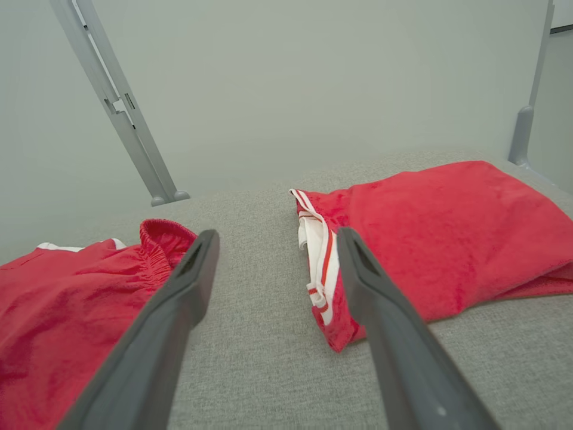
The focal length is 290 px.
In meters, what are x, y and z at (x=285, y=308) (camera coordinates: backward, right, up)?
(-0.237, -0.002, -0.075)

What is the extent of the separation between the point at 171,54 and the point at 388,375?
0.723m

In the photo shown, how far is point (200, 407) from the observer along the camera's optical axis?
187 millimetres

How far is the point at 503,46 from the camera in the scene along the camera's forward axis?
70.1 centimetres

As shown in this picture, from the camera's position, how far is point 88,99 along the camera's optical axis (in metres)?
0.643

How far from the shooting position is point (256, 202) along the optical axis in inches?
15.29

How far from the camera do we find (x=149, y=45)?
1.976 feet

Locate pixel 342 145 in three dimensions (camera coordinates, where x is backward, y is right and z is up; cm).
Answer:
(-77.7, 14.5, 18.0)

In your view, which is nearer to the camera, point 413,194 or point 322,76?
point 413,194

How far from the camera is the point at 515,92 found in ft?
2.497

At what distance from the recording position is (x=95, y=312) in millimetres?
206

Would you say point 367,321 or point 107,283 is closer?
point 367,321

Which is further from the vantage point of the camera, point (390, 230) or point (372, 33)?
point (372, 33)

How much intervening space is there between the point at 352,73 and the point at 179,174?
49.4cm

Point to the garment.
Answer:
(52, 316)

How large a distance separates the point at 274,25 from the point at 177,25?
20.4cm

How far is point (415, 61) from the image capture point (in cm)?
69.1

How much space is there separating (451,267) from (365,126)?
603 mm
